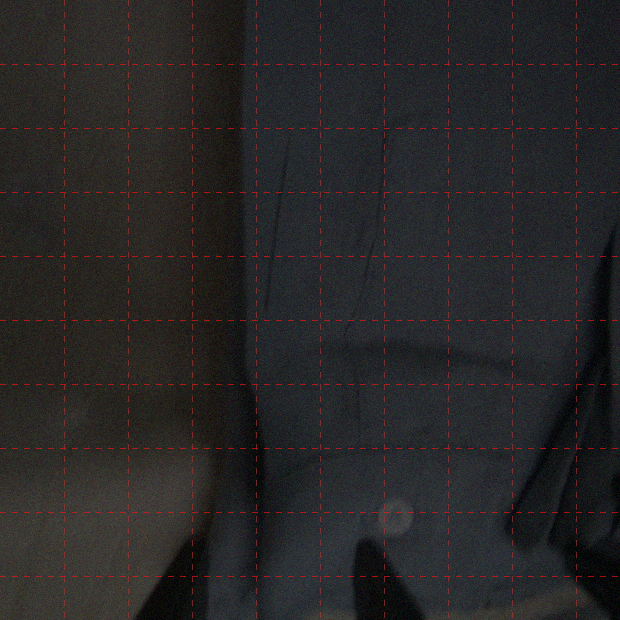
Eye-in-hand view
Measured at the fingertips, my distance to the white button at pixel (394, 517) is 5.7 cm.
